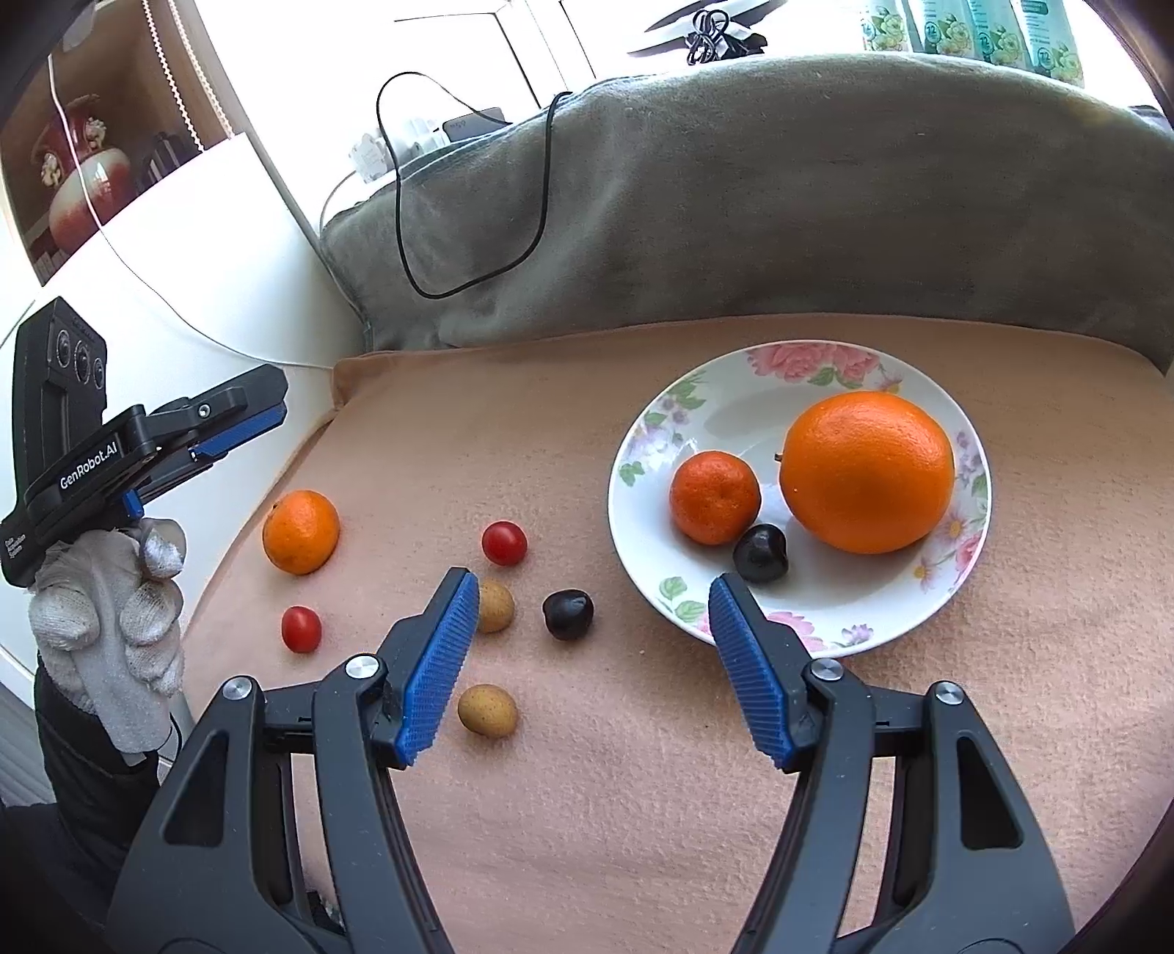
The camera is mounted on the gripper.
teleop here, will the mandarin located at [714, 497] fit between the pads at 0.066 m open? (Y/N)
Y.
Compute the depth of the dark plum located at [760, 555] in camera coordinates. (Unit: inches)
Roughly 6.8 in.
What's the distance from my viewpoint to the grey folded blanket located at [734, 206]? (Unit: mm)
I'd estimate 227 mm.
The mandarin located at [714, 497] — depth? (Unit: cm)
Close to 18.3 cm.
